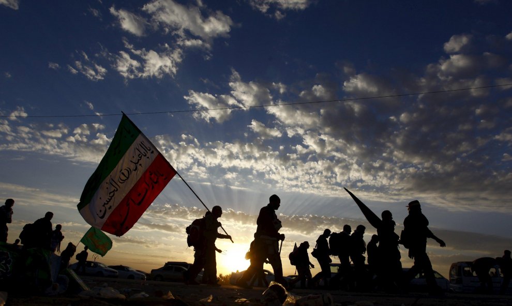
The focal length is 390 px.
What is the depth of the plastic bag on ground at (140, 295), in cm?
415.0
